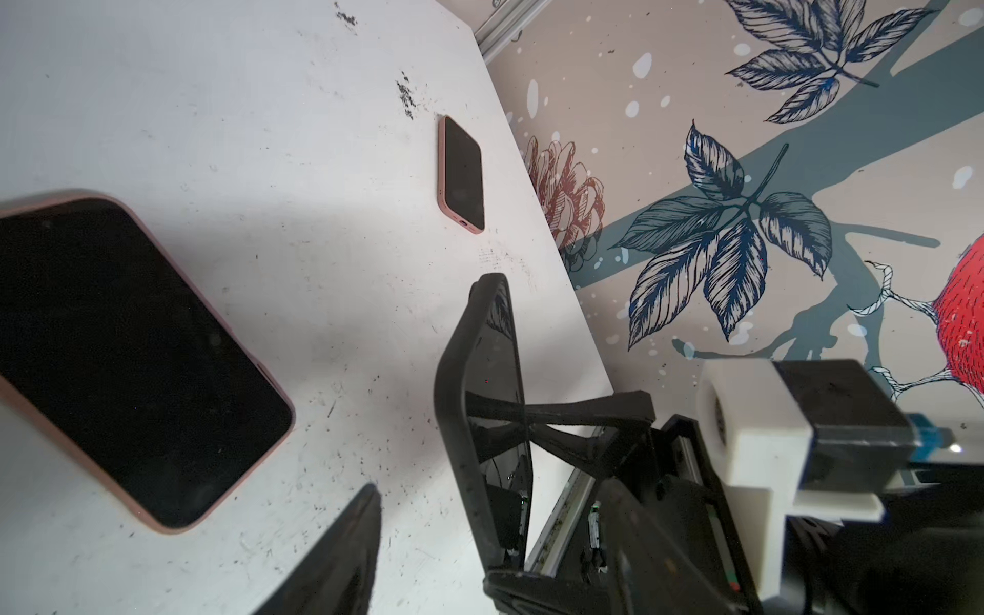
Q1. The bare phone @ (x=459, y=152) is not as close as the pink-cased phone @ (x=131, y=505) to which side edge of the photo, left or right?
A1. left

Q2. Along the camera's left-right direction, which way would the pink-cased phone @ (x=131, y=505) have to move to get farther from the bare phone @ (x=459, y=152): left or right?
A2. left

